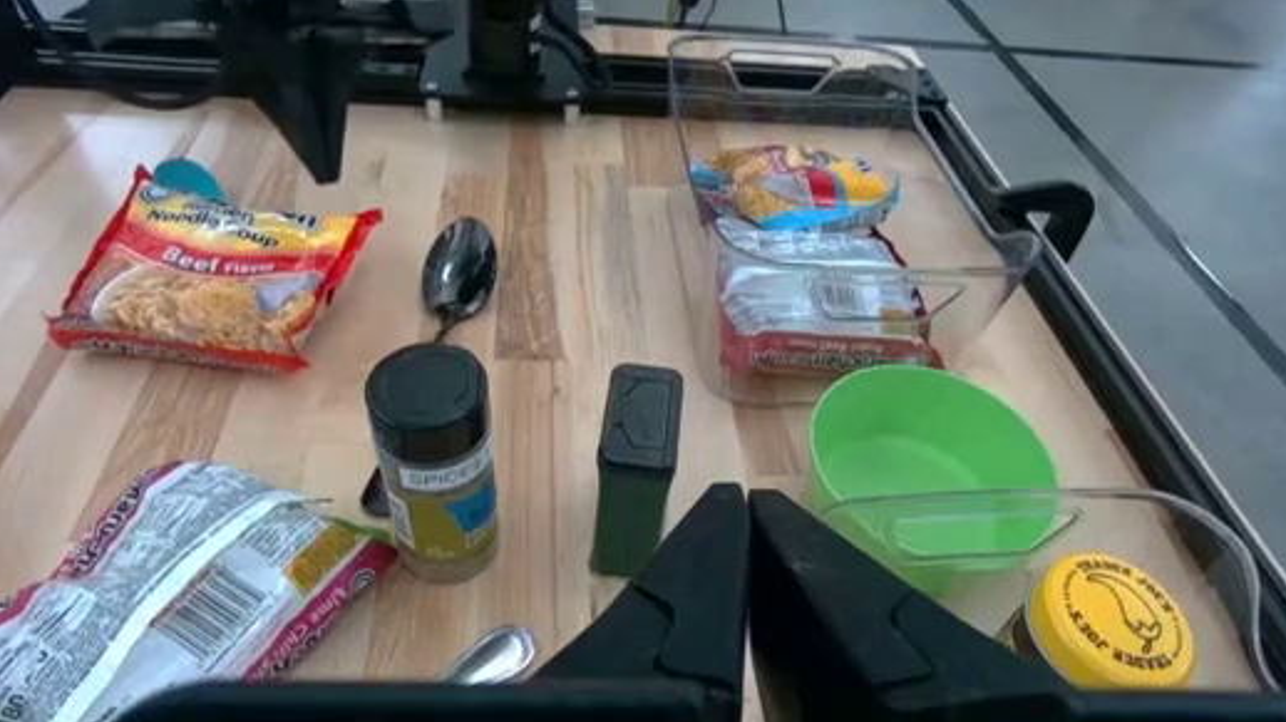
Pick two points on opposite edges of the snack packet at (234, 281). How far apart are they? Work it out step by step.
True size ≈ 12.8 cm
Edges: (90, 255), (329, 298)
Size in the image = √((329 − 90)² + (298 − 255)²) = 243 px
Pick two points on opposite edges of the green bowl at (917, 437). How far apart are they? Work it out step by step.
True size ≈ 11.6 cm
Edges: (823, 399), (1031, 544)
Size in the image = √((1031 − 823)² + (544 − 399)²) = 254 px
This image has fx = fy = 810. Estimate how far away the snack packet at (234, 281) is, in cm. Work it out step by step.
Distance from the camera = focal length × true size ÷ size in the image = 810 × 12.8 ÷ 243 = 42.7 cm
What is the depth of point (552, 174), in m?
0.597
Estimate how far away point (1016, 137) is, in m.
2.713
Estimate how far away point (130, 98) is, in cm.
60.6
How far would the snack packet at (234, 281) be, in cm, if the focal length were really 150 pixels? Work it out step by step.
Distance from the camera = focal length × true size ÷ size in the image = 150 × 12.8 ÷ 243 = 7.9 cm
